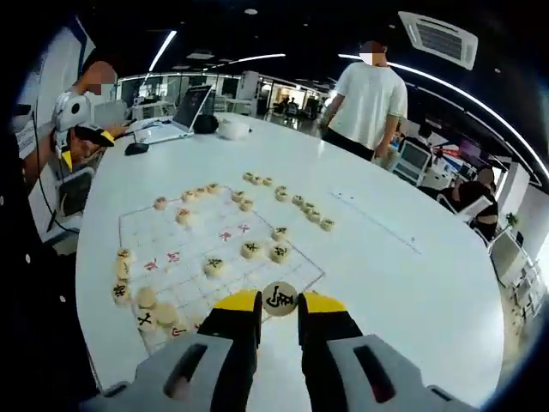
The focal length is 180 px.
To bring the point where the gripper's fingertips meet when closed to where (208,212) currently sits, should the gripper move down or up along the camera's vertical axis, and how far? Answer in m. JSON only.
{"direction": "up", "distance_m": 0.047}

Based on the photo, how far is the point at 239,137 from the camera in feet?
2.466

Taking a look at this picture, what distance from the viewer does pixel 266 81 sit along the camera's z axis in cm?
514.6

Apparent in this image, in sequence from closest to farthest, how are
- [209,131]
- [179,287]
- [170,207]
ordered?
1. [179,287]
2. [170,207]
3. [209,131]

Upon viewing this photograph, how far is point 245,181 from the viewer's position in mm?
438

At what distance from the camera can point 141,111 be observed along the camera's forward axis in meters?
3.532

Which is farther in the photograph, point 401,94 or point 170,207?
point 401,94

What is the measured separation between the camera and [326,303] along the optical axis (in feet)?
0.296

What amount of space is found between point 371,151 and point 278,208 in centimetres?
105.5

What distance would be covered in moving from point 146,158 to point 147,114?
5.386 m

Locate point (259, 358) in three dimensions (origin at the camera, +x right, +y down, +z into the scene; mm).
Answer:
(-21, 154, 137)

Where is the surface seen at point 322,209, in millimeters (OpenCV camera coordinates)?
(96, 4, 395)

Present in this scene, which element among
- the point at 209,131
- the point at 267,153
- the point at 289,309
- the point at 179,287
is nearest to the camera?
the point at 289,309

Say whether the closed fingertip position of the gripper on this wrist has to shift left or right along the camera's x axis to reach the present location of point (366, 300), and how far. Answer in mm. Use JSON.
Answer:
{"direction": "right", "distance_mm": 114}

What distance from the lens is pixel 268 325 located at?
6.80 inches

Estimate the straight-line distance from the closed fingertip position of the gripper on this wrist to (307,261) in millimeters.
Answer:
142

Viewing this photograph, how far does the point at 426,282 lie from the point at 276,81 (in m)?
6.701

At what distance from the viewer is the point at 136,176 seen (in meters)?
0.364

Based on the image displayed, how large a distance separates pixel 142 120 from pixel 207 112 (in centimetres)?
55.4

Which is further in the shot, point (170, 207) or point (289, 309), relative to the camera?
point (170, 207)

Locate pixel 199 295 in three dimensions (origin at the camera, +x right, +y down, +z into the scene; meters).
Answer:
(-0.096, 0.105, 0.183)

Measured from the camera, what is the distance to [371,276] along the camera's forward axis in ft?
0.834

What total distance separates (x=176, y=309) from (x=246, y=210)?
0.219 metres

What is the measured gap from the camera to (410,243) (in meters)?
0.348

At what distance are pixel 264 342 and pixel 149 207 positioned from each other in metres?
0.307

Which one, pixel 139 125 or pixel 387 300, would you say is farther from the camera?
pixel 139 125

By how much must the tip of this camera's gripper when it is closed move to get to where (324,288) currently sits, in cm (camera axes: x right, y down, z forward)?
(5.0, 5.6, 9.9)
